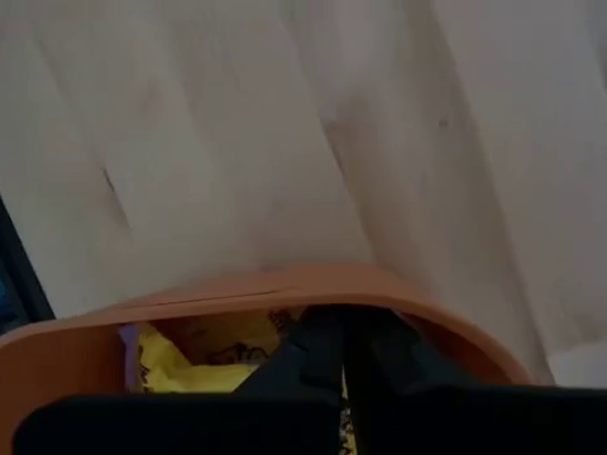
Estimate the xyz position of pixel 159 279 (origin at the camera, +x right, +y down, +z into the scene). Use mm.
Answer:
(-63, 23, 177)

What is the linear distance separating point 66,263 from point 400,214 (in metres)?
0.150

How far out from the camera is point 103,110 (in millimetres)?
170

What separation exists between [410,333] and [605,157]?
113 mm

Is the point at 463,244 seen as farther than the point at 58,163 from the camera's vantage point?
No

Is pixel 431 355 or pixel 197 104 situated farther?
pixel 197 104

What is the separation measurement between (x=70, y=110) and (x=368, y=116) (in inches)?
4.96

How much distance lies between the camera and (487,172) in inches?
5.80

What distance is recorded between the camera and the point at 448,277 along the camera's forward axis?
15.5cm

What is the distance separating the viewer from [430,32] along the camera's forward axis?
0.144 metres

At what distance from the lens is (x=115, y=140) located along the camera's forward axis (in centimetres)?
17.1

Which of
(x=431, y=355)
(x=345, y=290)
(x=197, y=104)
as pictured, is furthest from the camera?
(x=197, y=104)

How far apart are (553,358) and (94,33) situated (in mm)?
220

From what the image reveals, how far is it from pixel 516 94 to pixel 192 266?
0.139 m

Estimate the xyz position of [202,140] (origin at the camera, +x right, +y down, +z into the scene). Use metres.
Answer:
(-0.040, -0.035, 0.164)

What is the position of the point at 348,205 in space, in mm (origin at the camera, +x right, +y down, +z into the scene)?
(17, -8, 158)

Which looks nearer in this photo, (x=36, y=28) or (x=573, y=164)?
(x=573, y=164)

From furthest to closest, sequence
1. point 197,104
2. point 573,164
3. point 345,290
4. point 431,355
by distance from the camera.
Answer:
1. point 197,104
2. point 573,164
3. point 345,290
4. point 431,355

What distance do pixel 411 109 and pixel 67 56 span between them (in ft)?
0.467

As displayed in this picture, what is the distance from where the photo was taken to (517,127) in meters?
0.143

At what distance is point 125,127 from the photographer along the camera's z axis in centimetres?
16.9

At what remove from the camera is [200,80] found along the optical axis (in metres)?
0.161

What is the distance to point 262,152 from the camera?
0.161 metres
